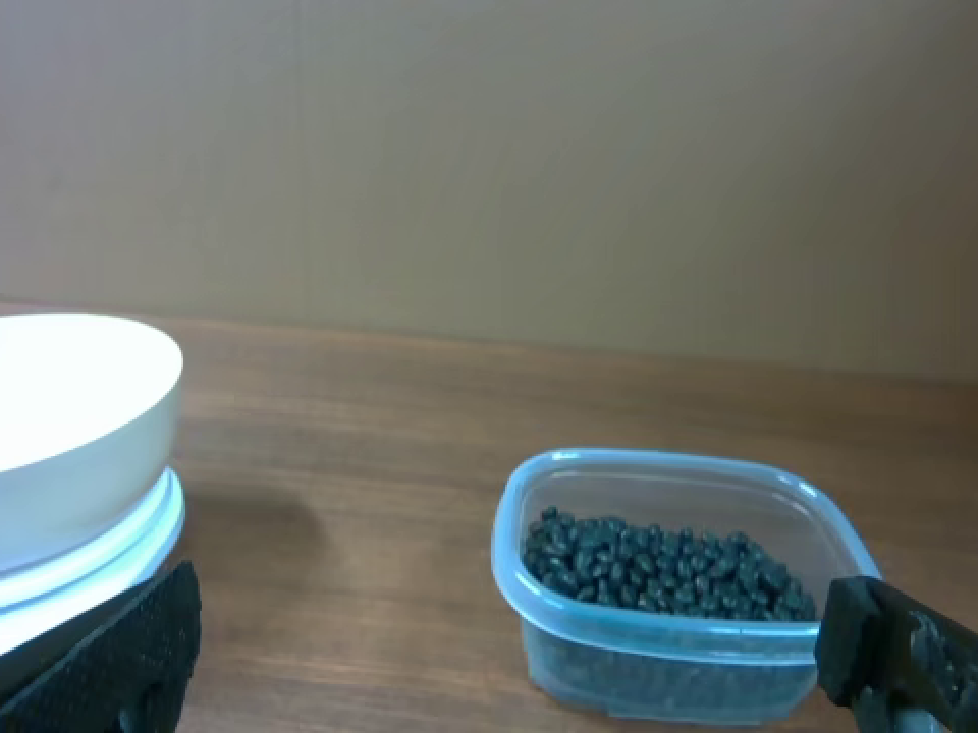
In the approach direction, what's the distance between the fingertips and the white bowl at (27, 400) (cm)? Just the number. 25.0
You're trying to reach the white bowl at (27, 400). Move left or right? left
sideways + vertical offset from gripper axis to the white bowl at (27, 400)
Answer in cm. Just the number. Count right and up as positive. [-27.7, -9.8]
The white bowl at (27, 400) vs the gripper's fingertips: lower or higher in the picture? higher
